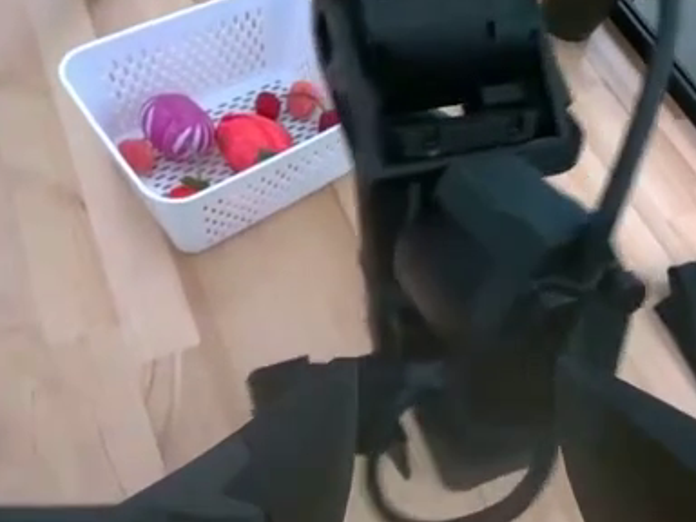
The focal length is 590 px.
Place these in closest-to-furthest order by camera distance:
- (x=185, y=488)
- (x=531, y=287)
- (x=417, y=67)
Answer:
(x=185, y=488), (x=531, y=287), (x=417, y=67)

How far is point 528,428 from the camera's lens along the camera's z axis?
188 millimetres

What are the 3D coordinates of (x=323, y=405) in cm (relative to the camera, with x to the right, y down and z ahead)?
(-0.3, 2.1, 8.4)

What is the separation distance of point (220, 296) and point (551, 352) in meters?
0.31

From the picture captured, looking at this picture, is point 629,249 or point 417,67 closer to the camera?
point 417,67

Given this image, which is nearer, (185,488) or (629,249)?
(185,488)

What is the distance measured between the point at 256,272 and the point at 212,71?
0.18 meters

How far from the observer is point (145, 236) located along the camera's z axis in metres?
0.46

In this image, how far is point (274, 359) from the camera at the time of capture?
42.3cm

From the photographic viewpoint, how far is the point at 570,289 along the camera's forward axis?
16.1 cm

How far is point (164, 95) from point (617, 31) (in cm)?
49.1

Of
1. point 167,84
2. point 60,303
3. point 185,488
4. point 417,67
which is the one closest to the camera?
point 185,488

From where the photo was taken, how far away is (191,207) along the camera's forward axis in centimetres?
39.5

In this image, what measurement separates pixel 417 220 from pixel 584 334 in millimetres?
65

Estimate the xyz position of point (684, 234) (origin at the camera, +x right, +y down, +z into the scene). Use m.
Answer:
(0.311, -0.025, 0.513)

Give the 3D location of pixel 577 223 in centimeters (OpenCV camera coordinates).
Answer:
(6.5, -1.0, 16.0)

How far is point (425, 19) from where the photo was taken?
0.617 ft

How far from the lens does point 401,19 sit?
18.6 centimetres

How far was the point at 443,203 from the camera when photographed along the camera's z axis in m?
0.19

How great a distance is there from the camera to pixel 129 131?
1.607 feet

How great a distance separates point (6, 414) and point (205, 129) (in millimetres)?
236

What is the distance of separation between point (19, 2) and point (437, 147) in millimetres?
519

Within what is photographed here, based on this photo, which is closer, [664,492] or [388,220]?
[664,492]
